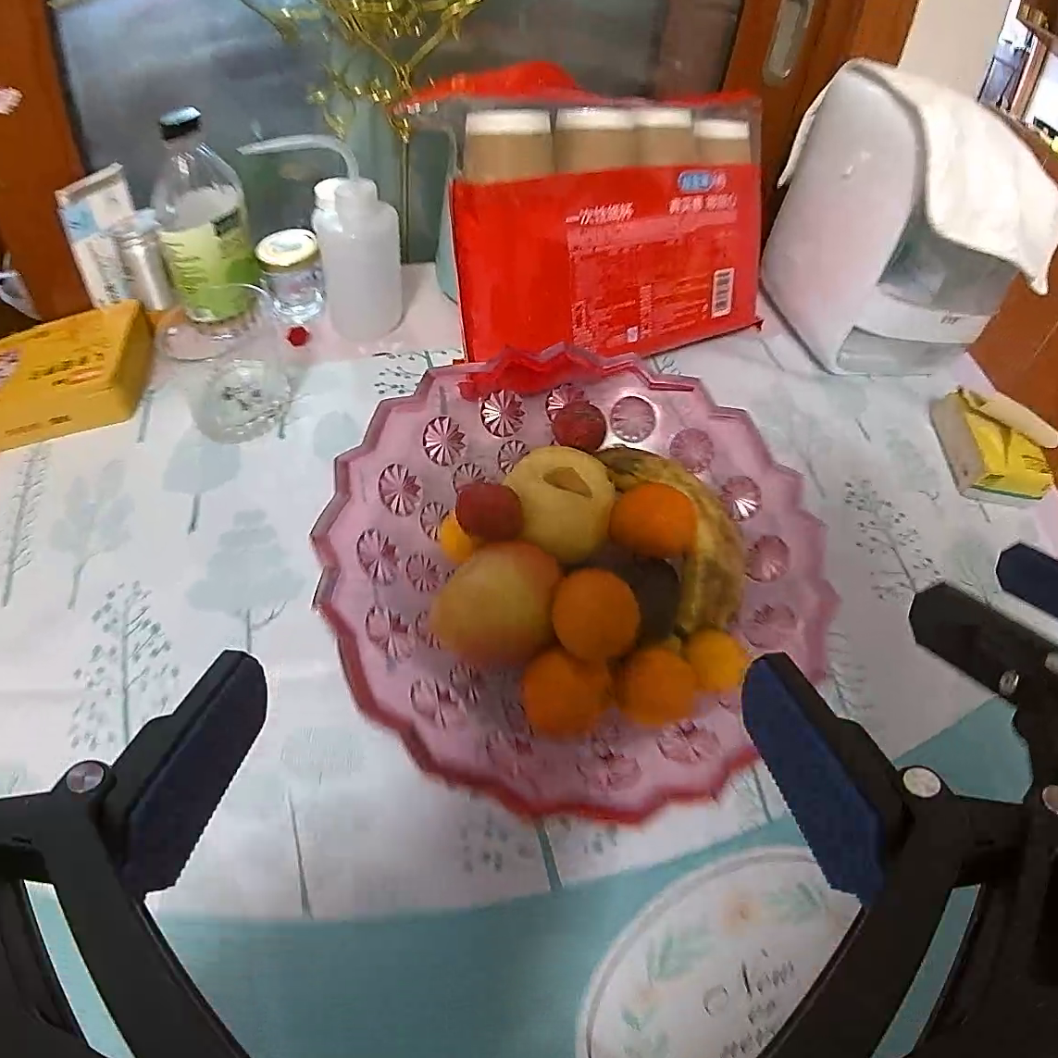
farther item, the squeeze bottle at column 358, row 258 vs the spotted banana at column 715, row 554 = The squeeze bottle
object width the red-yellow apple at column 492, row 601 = 5.3 centimeters
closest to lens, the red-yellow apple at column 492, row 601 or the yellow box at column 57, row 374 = The red-yellow apple
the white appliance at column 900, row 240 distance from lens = 33.4 centimeters
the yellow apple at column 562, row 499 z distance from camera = 30.0 centimeters
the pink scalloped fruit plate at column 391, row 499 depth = 31.1 centimeters
